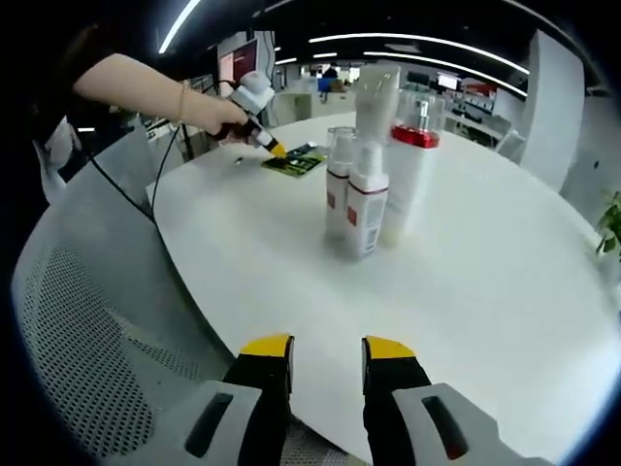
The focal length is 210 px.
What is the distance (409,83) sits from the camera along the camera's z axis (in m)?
3.782

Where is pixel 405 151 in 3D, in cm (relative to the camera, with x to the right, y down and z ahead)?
(7.1, -7.8, 15.3)

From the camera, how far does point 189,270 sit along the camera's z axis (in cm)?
20.6

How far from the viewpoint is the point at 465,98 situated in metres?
3.103

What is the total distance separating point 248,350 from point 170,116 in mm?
350

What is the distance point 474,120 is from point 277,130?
2.926m

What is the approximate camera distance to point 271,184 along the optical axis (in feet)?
1.109

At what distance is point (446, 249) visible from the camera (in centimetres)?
22.5

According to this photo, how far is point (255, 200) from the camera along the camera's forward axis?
303mm

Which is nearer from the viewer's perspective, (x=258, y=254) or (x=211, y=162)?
(x=258, y=254)

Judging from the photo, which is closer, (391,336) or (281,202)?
(391,336)

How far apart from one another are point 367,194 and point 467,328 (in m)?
0.160

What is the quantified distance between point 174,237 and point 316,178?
258 millimetres

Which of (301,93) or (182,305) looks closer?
(182,305)

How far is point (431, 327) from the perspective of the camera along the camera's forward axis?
0.156 m

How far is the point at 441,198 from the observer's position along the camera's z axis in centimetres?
31.0

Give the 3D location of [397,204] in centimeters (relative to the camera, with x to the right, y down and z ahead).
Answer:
(7.3, -3.7, 18.9)
